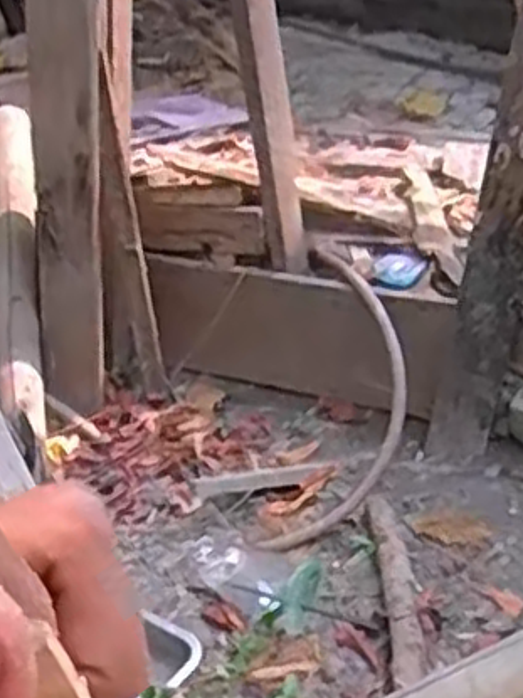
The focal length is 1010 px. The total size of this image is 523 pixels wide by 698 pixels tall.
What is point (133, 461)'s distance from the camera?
4.891ft

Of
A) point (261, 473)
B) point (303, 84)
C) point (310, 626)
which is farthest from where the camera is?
point (303, 84)

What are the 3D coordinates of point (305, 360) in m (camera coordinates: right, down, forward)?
(0.067, 0.019, 1.572)

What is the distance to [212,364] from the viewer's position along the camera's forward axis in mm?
1652

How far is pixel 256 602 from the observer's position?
120.8cm

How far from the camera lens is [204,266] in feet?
5.402

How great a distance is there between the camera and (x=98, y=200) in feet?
5.004

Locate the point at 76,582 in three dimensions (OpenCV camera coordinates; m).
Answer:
(-0.030, 0.037, 0.158)

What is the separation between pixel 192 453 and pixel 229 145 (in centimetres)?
71.1

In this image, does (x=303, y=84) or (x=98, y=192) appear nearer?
(x=98, y=192)

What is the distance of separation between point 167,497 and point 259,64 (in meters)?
0.616

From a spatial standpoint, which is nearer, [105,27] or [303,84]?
[105,27]

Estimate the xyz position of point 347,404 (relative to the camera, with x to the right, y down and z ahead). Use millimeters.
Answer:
(130, 85, 1545)

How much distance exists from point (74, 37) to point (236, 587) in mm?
766

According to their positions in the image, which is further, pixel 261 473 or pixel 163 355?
pixel 163 355

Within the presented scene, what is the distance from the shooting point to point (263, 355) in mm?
1614

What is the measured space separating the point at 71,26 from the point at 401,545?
805 millimetres

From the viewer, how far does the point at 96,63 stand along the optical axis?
1.432 metres

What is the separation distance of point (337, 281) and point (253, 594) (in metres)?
0.515

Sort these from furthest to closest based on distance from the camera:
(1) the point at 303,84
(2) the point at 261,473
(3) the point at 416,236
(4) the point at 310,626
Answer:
1. (1) the point at 303,84
2. (3) the point at 416,236
3. (2) the point at 261,473
4. (4) the point at 310,626

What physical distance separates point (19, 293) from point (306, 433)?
507 mm

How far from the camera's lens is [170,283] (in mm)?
1676

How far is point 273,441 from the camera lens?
1.512 meters
